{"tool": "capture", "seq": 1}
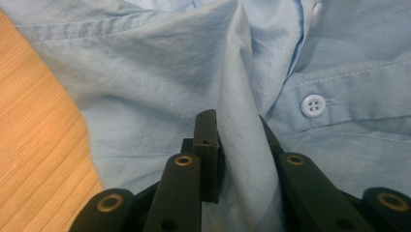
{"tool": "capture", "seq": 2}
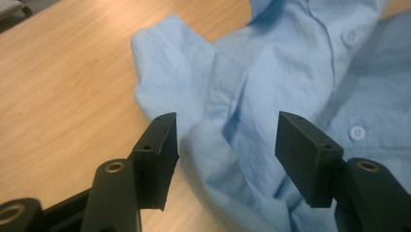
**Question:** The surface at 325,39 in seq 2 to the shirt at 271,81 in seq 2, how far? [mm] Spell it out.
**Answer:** forty-eight millimetres

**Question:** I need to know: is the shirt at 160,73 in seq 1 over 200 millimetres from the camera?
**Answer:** no

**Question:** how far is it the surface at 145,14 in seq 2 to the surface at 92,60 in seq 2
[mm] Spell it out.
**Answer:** one hundred one millimetres

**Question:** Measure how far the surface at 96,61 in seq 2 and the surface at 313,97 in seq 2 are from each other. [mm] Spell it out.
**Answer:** two hundred forty-four millimetres

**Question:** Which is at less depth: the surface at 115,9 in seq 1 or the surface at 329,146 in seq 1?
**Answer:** the surface at 329,146 in seq 1

